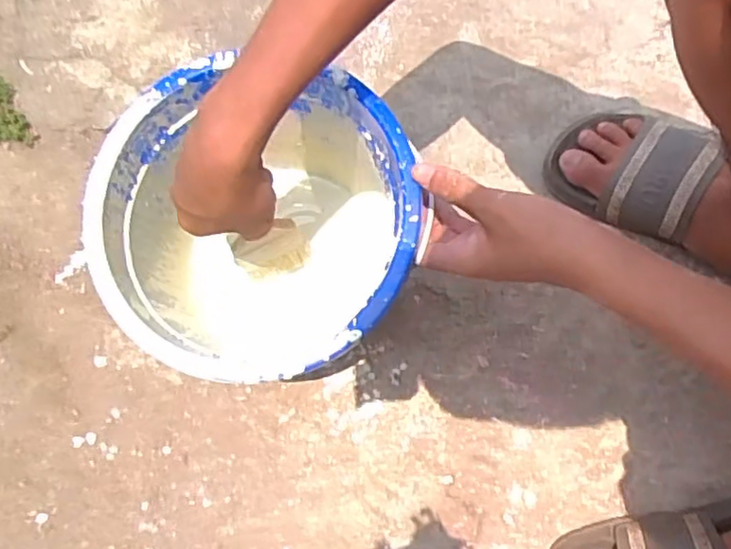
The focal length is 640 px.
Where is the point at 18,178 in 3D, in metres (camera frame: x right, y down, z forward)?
(-0.351, -0.097, 0.646)

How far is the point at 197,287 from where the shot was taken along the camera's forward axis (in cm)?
54.4

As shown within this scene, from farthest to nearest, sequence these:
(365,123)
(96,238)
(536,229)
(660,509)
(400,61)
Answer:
(400,61), (660,509), (365,123), (96,238), (536,229)

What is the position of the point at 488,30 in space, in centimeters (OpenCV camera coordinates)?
(12.7, -25.3, 66.3)

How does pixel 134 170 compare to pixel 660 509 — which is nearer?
pixel 134 170

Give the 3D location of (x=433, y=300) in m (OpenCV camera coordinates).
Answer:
(0.066, 0.026, 0.627)

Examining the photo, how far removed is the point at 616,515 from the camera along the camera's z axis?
57.9cm

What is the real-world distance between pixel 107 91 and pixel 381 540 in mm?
522

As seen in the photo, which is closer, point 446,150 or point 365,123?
point 365,123

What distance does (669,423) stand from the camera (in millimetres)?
593

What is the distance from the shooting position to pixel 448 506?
1.909ft

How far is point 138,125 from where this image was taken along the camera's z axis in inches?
17.57

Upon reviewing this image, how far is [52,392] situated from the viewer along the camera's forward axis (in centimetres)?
60.9

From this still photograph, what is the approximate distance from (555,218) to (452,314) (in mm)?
251

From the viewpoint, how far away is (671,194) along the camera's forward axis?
1.884 feet

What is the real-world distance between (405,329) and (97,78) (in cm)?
41.2

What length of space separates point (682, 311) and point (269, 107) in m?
0.25

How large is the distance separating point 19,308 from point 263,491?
297 millimetres

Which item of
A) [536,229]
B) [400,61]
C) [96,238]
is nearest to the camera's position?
[536,229]

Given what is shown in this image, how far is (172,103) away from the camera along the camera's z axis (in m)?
0.46

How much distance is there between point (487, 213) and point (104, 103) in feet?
1.50

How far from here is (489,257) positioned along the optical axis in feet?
1.32
